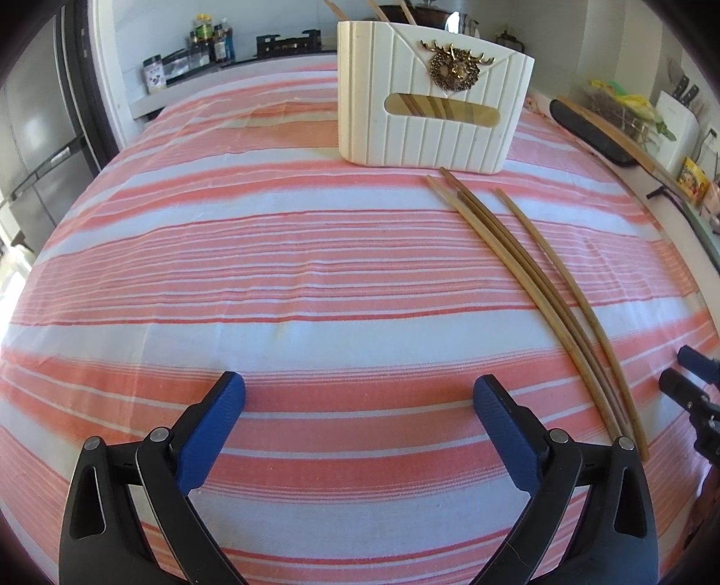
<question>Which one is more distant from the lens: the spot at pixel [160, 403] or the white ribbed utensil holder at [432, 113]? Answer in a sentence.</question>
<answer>Of the spot at pixel [160, 403] and the white ribbed utensil holder at [432, 113], the one with the larger depth is the white ribbed utensil holder at [432, 113].</answer>
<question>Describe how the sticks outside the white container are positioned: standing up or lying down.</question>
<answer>lying down flat</answer>
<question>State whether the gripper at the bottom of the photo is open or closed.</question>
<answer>The gripper is open, with its two fingers spread wide apart.</answer>
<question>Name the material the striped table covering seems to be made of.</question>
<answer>woven fabric</answer>
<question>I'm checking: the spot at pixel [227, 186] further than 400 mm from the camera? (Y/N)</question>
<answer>N.</answer>
